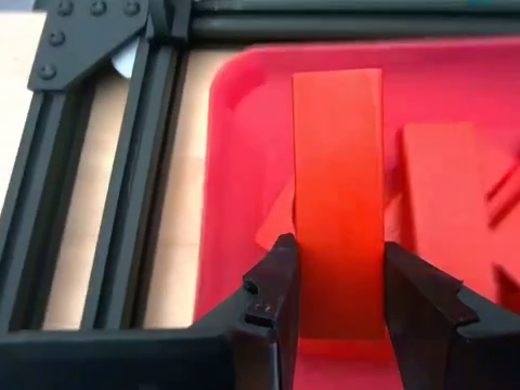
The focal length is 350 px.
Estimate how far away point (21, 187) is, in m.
0.175
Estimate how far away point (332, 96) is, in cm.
9.4
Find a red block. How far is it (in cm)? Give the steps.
Location: (336, 206)
Edge pixels: (294, 218), (383, 216)
Size in pixels = √((383 - 294)² + (218 - 216)²) = 89 px
Physical size ≈ 2.4 cm
Distance from the camera = focal length × physical size / size in pixels = 350 × 2.4 / 89 = 9.4 cm
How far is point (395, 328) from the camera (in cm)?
8.5
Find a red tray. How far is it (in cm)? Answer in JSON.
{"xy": [466, 65], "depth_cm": 13.1}
